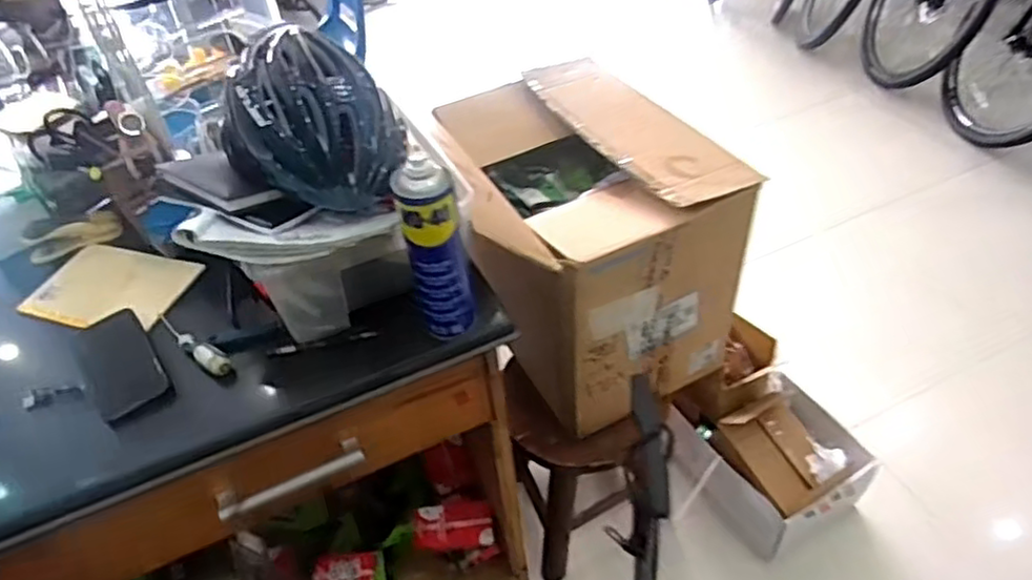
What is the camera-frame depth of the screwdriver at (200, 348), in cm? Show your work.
Opposite edges: (160, 321), (234, 369)
Real size across the view ≈ 10.9 cm
Size in pixels = √((234 − 160)² + (369 − 321)²) = 88 px
Focal length ≈ 700 px
Distance from the camera = focal length × real size ÷ size in pixels = 700 × 10.9 ÷ 88 = 86.7 cm
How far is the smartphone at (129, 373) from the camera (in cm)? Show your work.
Opposite edges: (95, 323), (138, 409)
Real size across the view ≈ 11.8 cm
Size in pixels = √((138 − 95)² + (409 − 323)²) = 96 px
Distance from the camera = focal length × real size ÷ size in pixels = 700 × 11.8 ÷ 96 = 86.0 cm
